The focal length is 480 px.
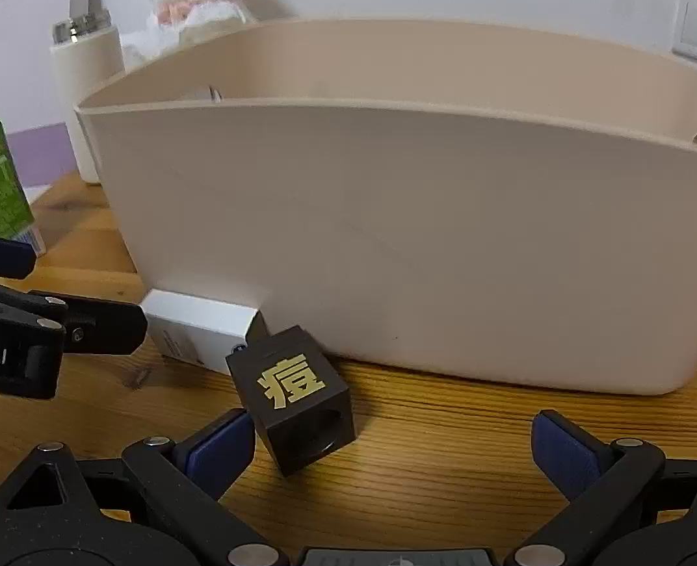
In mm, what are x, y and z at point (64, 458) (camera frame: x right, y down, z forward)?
(-58, 34, 80)

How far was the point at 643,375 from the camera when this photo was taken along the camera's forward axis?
16.5 cm

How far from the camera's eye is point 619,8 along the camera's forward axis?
0.462 meters

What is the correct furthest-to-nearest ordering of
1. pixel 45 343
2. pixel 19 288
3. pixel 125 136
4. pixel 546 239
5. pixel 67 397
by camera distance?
pixel 19 288
pixel 67 397
pixel 125 136
pixel 546 239
pixel 45 343

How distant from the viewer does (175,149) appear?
156 mm

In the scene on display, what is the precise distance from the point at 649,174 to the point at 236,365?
0.502ft

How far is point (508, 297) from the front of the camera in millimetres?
156

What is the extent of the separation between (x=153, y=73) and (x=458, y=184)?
0.635 feet

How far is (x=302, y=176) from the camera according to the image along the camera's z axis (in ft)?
0.483

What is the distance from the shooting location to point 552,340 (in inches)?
6.47

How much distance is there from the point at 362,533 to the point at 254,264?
0.105 m

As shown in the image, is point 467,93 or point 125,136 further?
point 467,93

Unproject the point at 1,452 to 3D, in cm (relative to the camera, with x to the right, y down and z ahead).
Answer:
(-17.2, 7.9, 18.1)

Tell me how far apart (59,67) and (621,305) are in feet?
1.442

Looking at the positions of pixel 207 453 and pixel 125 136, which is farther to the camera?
pixel 125 136

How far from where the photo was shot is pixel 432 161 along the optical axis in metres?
0.130

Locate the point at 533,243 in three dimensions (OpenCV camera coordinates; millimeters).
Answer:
(56, -12, 139)

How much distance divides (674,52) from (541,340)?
0.562 metres

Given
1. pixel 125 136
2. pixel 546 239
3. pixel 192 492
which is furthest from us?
pixel 125 136

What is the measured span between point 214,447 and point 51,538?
55mm

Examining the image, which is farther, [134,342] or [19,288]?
[19,288]

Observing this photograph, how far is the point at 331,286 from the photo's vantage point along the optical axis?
176mm

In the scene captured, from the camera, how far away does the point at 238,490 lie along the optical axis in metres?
0.168
